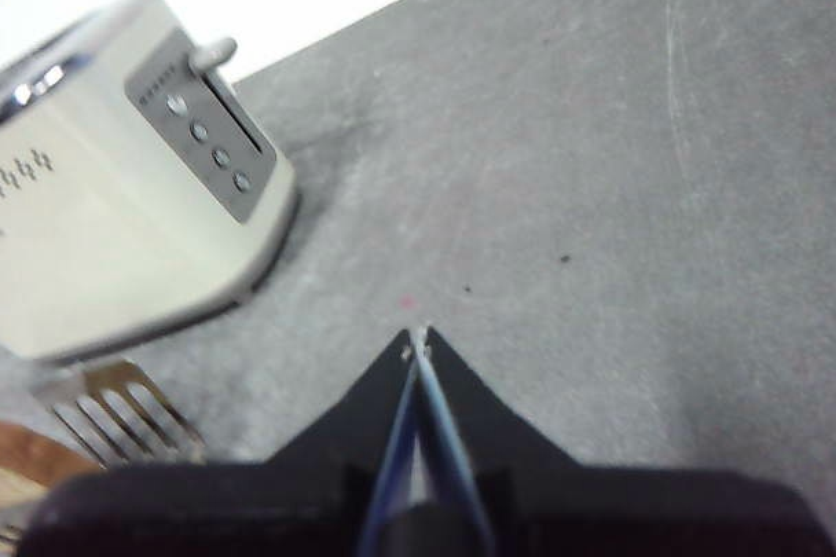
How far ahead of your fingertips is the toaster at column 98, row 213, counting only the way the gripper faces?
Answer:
Around 23.2 cm forward.
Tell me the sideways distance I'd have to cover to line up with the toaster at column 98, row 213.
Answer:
Just about 18.4 cm to the left.
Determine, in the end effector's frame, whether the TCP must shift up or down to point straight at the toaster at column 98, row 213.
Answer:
Go down.
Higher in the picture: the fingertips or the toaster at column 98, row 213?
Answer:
The toaster at column 98, row 213 is higher in the picture.
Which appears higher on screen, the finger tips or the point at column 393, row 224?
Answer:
The point at column 393, row 224 is higher in the shot.
